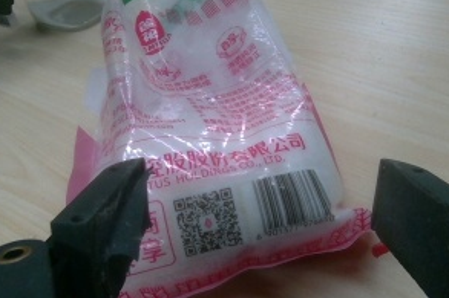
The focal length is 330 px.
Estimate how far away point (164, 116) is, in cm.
14.7
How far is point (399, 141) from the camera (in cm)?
19.8
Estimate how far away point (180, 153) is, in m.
0.129
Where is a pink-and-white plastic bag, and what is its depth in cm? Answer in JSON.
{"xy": [206, 104], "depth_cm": 15.8}
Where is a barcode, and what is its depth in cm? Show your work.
Position in the image: (291, 196)
Endpoints: (286, 174), (299, 224)
Span in pixels = sqrt((299 - 286)^2 + (224 - 174)^2) = 52 px
Physical span ≈ 1.9 cm
Depth = focal length * physical span / span in pixels = 330 * 1.9 / 52 = 12.1 cm
